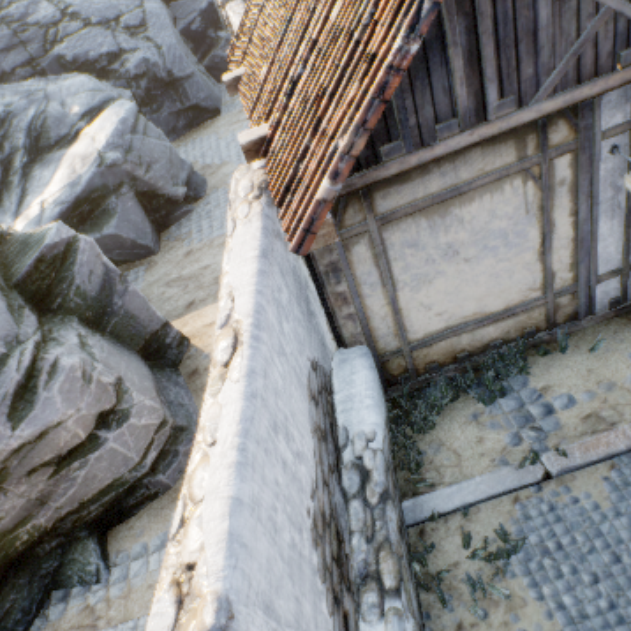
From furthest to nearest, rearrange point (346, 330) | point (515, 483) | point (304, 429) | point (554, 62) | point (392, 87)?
point (346, 330) > point (515, 483) > point (554, 62) > point (304, 429) > point (392, 87)

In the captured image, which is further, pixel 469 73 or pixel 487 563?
pixel 487 563

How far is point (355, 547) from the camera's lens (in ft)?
15.7

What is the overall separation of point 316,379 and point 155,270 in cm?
728

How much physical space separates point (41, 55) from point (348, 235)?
15768mm

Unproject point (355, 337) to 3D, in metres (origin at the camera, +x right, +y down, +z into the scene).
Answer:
(0.45, 0.28, 6.59)

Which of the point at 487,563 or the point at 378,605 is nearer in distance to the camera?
the point at 378,605

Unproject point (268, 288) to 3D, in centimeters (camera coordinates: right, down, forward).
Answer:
(-40, -21, 476)

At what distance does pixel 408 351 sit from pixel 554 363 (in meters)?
1.77

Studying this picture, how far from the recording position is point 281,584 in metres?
3.13

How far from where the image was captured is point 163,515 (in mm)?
6820

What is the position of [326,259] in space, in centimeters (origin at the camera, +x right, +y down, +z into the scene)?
(11, -55, 594)

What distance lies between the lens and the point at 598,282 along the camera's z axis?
22.3 feet

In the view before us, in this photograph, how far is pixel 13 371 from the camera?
5797 mm

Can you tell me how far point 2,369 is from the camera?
19.1 ft

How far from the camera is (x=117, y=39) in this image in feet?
58.6

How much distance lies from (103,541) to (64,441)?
1653 mm

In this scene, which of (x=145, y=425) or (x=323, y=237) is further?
(x=145, y=425)

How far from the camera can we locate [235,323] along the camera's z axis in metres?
4.29

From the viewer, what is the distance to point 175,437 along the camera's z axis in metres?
7.39

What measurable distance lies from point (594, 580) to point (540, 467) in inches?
47.3

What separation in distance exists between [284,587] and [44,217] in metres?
10.7

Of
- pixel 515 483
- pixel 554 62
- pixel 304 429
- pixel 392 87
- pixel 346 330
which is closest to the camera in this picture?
pixel 392 87
